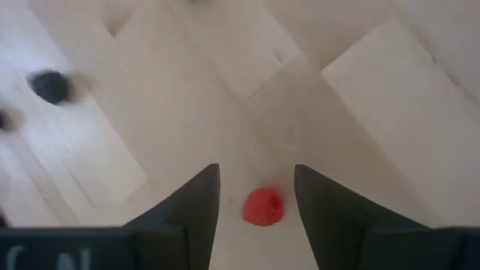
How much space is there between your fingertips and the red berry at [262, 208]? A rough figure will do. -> 4 centimeters.
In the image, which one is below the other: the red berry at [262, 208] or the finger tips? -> The red berry at [262, 208].
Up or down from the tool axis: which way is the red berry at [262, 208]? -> Down.
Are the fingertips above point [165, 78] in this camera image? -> No.
